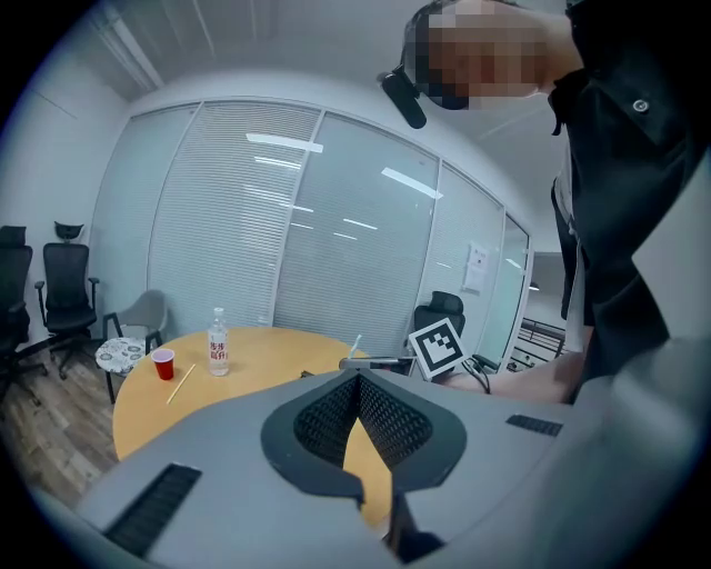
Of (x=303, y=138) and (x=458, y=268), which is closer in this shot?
(x=303, y=138)

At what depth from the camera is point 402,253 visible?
127.7 centimetres

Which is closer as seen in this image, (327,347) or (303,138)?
(327,347)

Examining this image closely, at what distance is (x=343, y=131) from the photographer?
41.01 inches

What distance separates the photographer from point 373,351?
1.319 m

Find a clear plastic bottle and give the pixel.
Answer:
[219,353]

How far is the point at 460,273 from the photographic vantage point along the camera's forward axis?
1.468m

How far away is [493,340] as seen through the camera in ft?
6.033

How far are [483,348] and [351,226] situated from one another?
2.206 metres

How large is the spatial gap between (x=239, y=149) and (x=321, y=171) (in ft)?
2.119

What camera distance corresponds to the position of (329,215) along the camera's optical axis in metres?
1.103

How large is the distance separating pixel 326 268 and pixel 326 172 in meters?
0.690

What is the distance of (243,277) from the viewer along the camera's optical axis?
1007 mm

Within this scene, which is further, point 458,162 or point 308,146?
point 458,162

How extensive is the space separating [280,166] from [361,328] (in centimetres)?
133.2

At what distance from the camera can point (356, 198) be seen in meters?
1.134

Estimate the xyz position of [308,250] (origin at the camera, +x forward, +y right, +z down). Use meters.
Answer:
(1.097, -0.318, -0.222)

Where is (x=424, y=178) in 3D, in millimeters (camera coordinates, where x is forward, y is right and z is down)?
(1255, 605, -914)

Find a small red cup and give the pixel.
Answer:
[164, 363]
